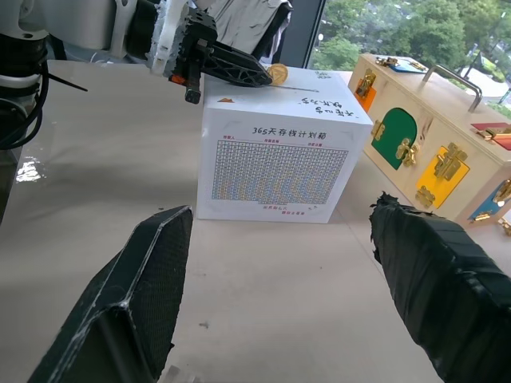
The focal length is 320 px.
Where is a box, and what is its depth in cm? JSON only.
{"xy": [276, 167], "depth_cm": 32.1}
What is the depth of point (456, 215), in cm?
38.0
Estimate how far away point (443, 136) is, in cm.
38.6
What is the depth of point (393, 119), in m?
0.455
